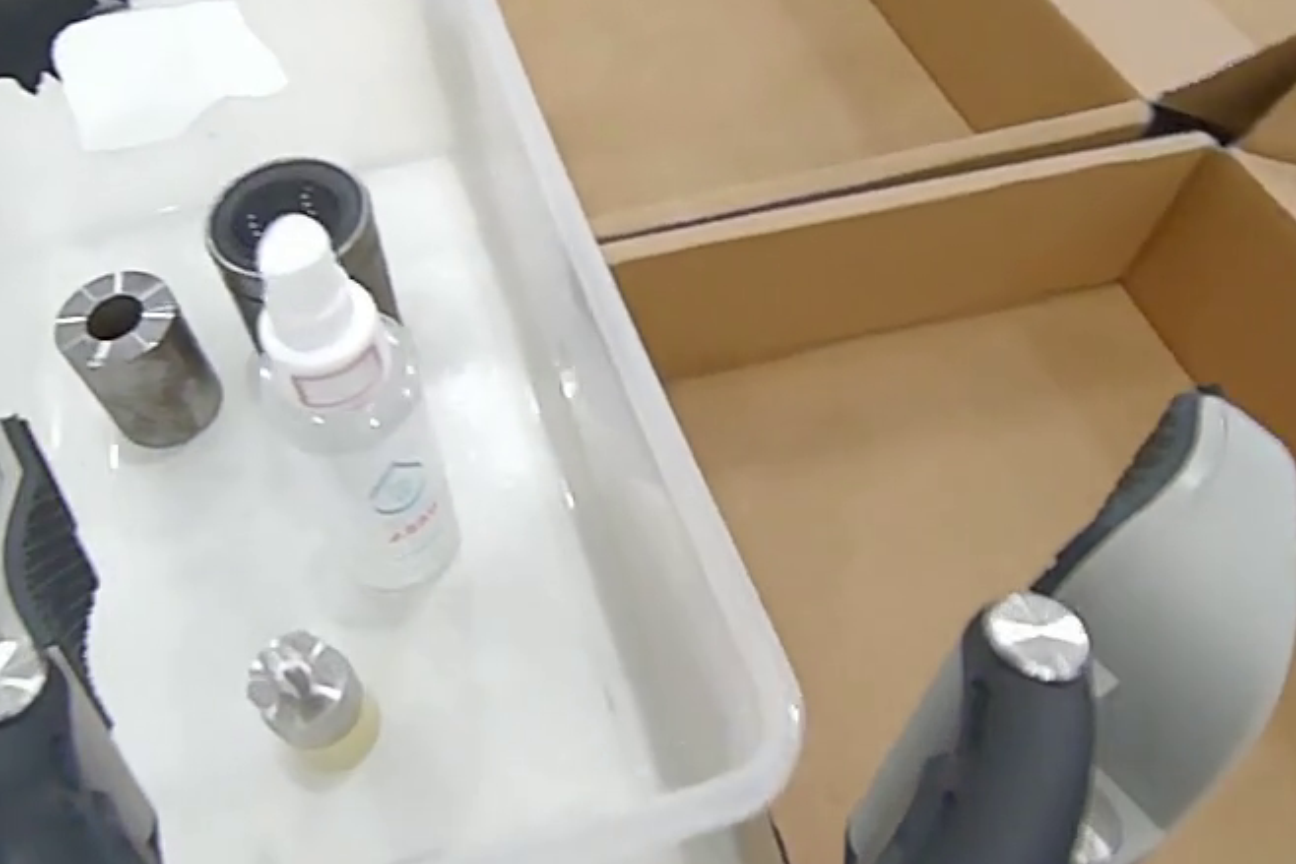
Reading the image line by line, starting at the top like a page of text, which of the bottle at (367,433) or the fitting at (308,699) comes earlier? the bottle
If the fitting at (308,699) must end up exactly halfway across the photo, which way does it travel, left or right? right
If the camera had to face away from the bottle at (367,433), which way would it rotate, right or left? right
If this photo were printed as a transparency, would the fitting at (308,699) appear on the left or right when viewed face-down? right
